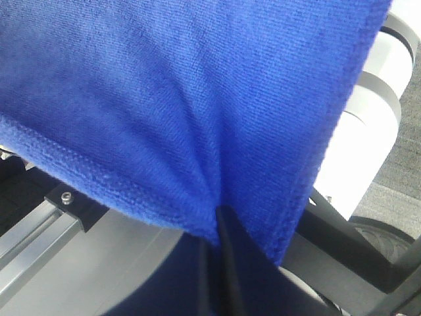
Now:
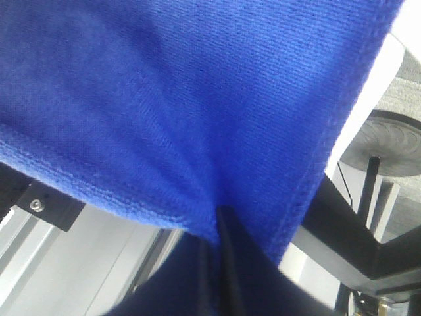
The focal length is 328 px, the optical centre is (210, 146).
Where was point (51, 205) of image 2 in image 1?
[78, 200]
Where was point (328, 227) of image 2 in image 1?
[342, 247]
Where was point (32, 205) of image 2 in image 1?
[63, 196]
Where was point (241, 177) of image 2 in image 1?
moved
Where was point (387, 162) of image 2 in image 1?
hidden
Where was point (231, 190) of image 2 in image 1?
moved
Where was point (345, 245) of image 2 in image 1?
[359, 263]
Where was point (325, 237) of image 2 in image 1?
[340, 256]
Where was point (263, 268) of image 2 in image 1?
on the gripper
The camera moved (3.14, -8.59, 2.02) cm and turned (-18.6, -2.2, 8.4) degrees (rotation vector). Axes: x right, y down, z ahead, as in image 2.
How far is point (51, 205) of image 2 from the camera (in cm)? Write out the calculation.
Match in image 1: (78, 200)
Lens distortion: small
Without the rotation = (78, 200) rotated by (18.6, 2.2, -8.4) degrees = (95, 110)
Parallax in y = 110 - 205 = -95 px
Pixels from centre = 110 - 146 = -36 px
Depth = (focal length * move down - pixels from centre * move ahead) / parallax = (328 * (-8.59) - (-36) * 2.02) / (-95) = (-2817.52 - (-72.72)) / (-95) = -2744.8 / (-95) = 28.9 cm
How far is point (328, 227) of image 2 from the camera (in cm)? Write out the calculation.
Match in image 1: (342, 247)
Lens distortion: small
Without the rotation = (342, 247) rotated by (18.6, 2.2, -8.4) degrees = (357, 118)
Parallax in y = 118 - 227 = -109 px
Pixels from centre = 118 - 146 = -28 px
Depth = (focal length * move down - pixels from centre * move ahead) / parallax = (328 * (-8.59) - (-28) * 2.02) / (-109) = (-2817.52 - (-56.56)) / (-109) = -2760.96 / (-109) = 25.3 cm
